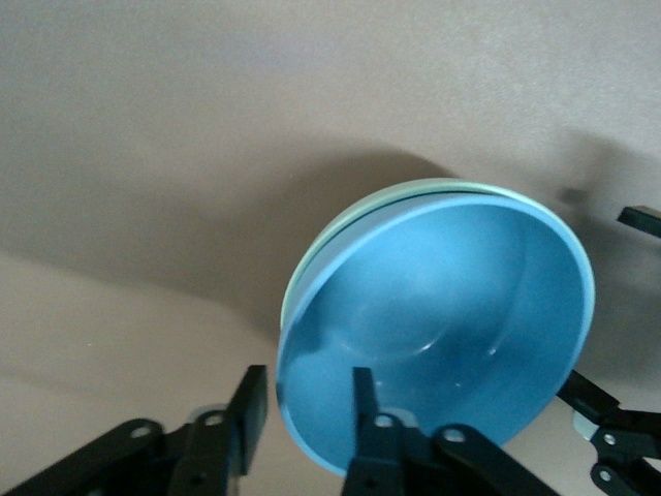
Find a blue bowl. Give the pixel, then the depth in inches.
[453, 310], 8 inches
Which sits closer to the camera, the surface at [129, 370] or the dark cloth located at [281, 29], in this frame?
I don't see any dark cloth in this image.
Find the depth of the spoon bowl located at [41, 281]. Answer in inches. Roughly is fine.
The camera can't see the spoon bowl from here.
